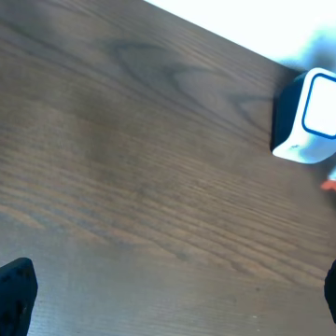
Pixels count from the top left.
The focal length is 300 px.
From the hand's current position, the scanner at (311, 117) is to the right.
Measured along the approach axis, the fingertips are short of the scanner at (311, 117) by 347 millimetres.
